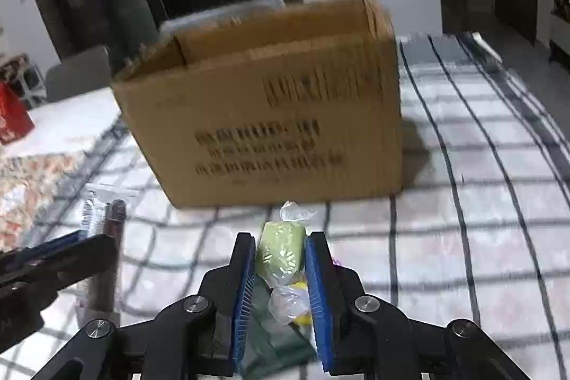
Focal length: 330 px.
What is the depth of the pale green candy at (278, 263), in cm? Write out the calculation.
Physical size: about 2.5 cm
Edge pixels: (275, 286), (284, 221)
Apparent size = sqrt((284 - 275)^2 + (286 - 221)^2) = 66 px
Depth = focal length * physical size / apparent size = 330 * 2.5 / 66 = 12.5 cm
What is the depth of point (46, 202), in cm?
42.1
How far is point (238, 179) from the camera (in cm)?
29.2
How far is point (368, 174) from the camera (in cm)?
26.7
